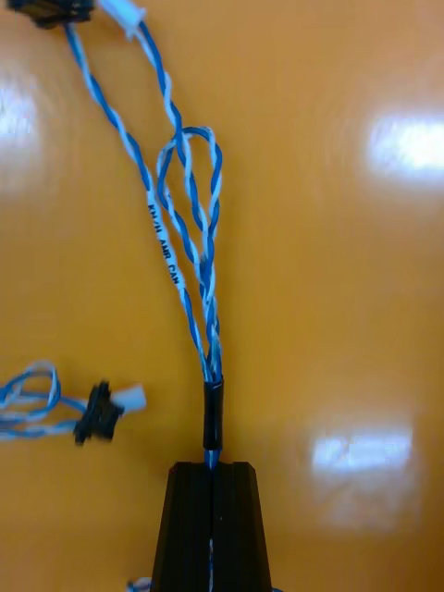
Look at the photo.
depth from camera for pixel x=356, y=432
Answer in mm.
Pixel x=356, y=432 sits about 108mm away.

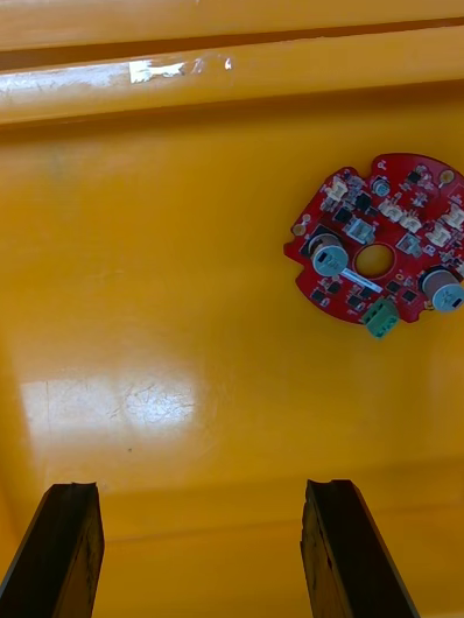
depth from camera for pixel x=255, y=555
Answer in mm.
Pixel x=255, y=555 sits about 303mm away.

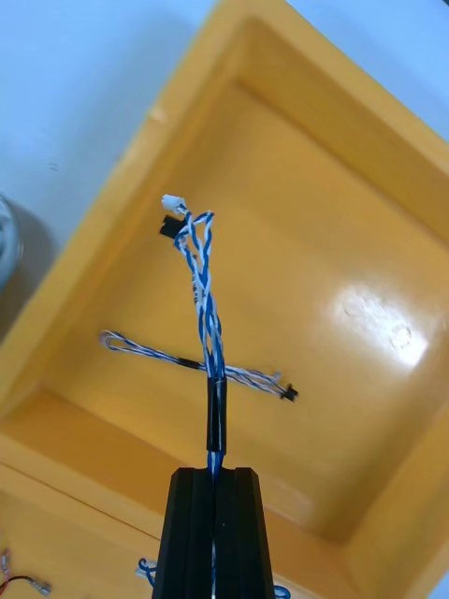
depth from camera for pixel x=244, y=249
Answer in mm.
Pixel x=244, y=249 sits about 282mm away.

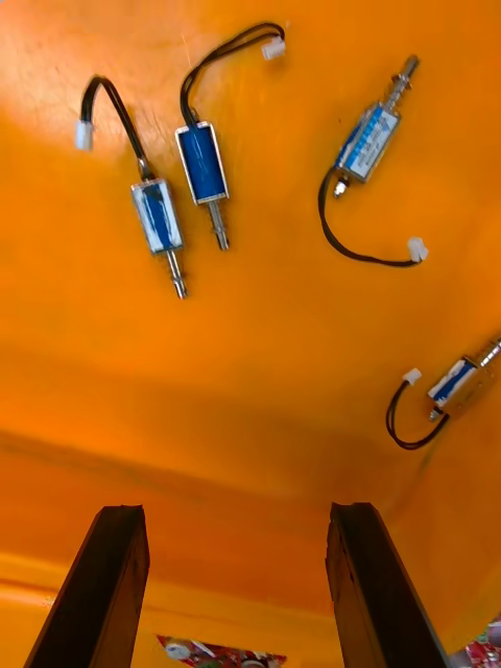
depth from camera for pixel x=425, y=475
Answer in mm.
Pixel x=425, y=475 sits about 239mm away.

